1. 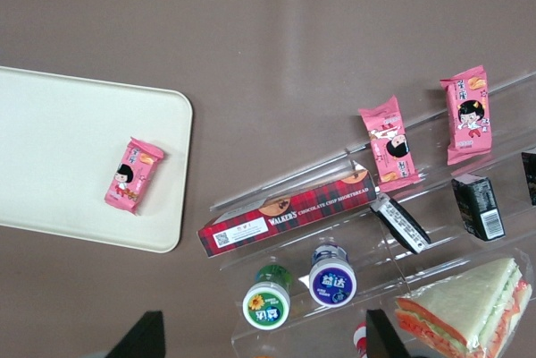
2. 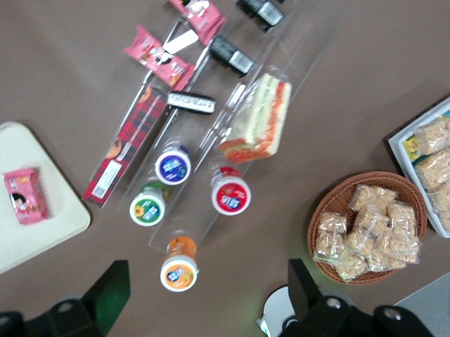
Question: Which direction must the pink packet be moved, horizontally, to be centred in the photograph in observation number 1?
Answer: left

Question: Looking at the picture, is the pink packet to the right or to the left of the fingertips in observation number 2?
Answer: left

